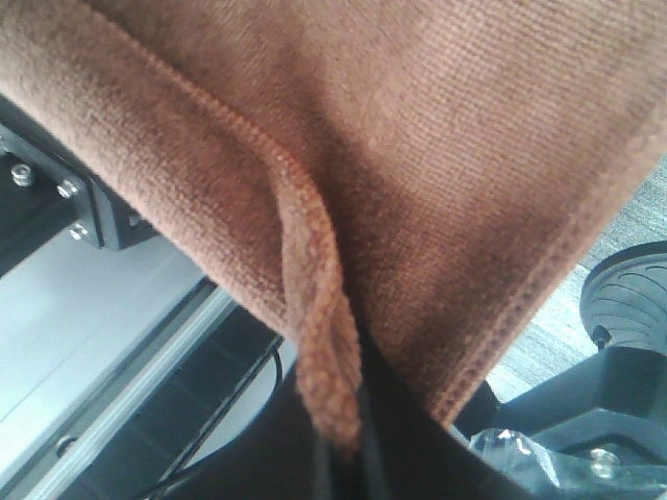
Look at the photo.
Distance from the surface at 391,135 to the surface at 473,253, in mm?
34
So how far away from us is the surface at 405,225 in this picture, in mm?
121
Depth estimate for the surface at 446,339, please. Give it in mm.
113
